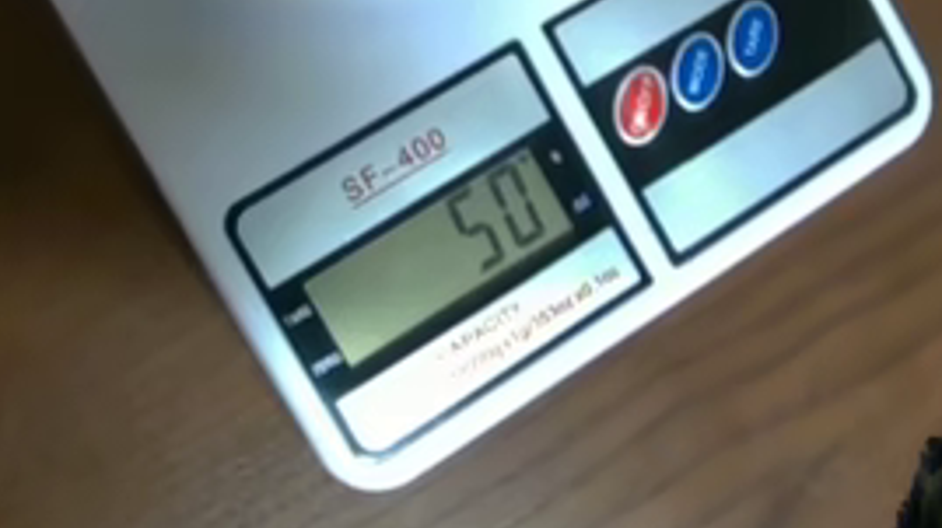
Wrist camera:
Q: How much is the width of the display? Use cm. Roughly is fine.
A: 2 centimeters.
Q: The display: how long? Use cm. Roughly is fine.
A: 5 centimeters.
